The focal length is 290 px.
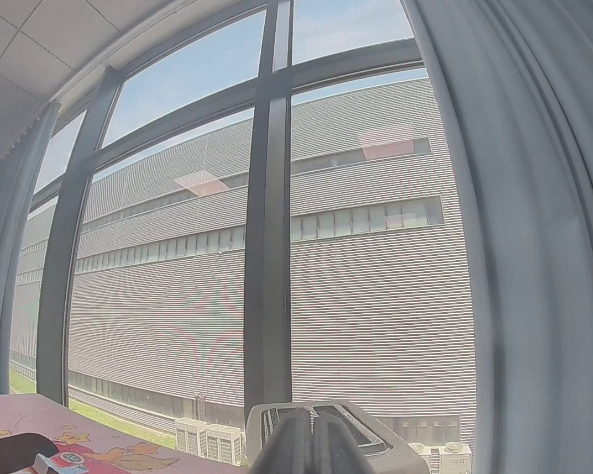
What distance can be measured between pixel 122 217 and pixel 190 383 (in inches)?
36.54

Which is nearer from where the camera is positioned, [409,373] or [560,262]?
[560,262]

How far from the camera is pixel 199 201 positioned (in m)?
1.150

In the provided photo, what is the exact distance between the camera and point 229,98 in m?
1.208

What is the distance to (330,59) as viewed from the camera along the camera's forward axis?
1085 millimetres

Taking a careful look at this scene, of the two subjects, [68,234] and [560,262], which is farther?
[68,234]

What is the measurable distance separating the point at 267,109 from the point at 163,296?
823 mm

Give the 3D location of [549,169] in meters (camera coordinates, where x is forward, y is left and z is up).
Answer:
(0.433, -0.483, 0.143)

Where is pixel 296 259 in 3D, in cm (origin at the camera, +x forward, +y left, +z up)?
(91.1, 0.0, -7.1)

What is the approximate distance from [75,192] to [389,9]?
2.021m

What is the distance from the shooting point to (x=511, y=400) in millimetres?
372

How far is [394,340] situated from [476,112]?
0.601 metres

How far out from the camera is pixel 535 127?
0.460 metres

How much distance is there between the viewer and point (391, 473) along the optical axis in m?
0.133

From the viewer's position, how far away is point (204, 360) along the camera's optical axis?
924 mm

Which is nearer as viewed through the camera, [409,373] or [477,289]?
[477,289]

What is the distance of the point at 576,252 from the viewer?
0.377 meters
